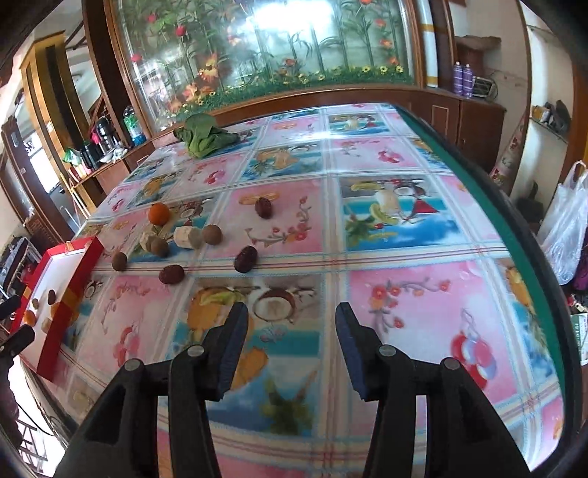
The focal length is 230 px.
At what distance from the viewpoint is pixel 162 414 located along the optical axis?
11.3 centimetres

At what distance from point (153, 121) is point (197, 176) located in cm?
134.3

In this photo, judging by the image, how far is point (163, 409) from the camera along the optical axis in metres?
0.12

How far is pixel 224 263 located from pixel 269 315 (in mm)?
77

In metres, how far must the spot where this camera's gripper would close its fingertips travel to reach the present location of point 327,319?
0.04

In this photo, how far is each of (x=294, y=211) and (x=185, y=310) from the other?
0.15 metres

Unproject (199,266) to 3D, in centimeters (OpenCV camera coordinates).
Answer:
(-9.5, 1.9, 21.9)

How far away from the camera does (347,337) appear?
0.09 m

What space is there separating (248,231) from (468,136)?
4.703 ft

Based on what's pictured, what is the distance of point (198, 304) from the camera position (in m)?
0.18

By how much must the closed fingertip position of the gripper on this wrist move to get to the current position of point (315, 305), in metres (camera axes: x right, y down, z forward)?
(0.017, 0.006, 0.036)

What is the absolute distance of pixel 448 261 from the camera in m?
0.16

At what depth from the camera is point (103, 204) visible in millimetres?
434

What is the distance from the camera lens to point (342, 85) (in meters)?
1.01

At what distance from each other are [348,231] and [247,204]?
5.25 inches

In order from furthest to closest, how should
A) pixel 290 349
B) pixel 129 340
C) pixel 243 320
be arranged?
pixel 129 340
pixel 290 349
pixel 243 320

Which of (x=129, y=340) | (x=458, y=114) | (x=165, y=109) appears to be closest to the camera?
(x=129, y=340)

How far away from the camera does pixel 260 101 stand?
3.485ft

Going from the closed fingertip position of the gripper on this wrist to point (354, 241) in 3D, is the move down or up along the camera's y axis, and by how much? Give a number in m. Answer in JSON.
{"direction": "up", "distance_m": 0.043}

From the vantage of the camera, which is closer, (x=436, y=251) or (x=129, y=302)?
(x=436, y=251)

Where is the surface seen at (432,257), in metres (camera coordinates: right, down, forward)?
(0.123, 0.008, 0.169)

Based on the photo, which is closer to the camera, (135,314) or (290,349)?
(290,349)

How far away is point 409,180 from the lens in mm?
253

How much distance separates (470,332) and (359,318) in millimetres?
87

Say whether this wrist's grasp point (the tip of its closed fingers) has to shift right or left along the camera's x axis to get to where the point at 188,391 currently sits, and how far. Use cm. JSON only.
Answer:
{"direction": "left", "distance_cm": 3.2}

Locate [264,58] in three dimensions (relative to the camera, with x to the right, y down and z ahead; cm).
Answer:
(-15.4, -108.9, 95.3)

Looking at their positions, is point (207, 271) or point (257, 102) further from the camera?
point (257, 102)
